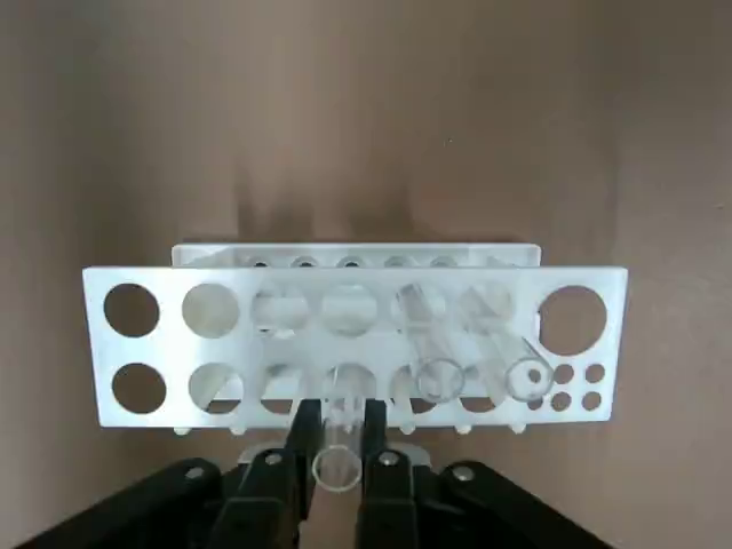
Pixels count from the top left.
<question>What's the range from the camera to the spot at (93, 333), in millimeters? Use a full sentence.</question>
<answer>The distance from the camera to the spot at (93, 333) is 180 mm.</answer>
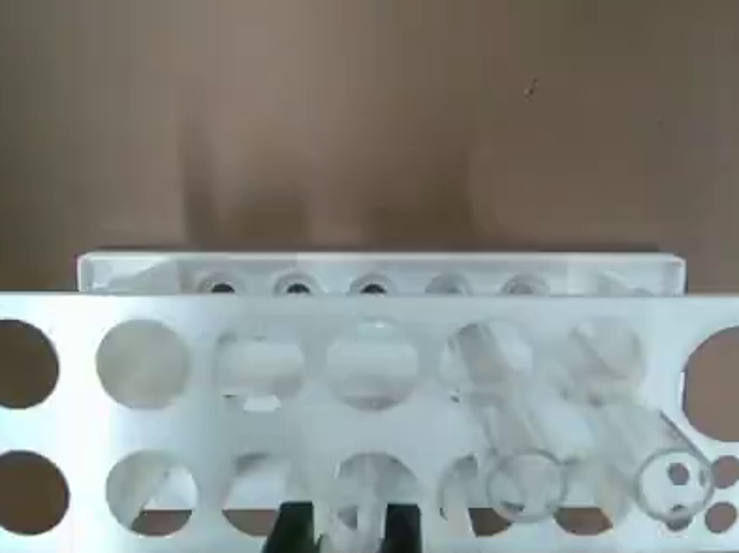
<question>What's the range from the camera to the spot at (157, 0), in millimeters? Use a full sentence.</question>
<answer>The distance from the camera to the spot at (157, 0) is 259 mm.</answer>
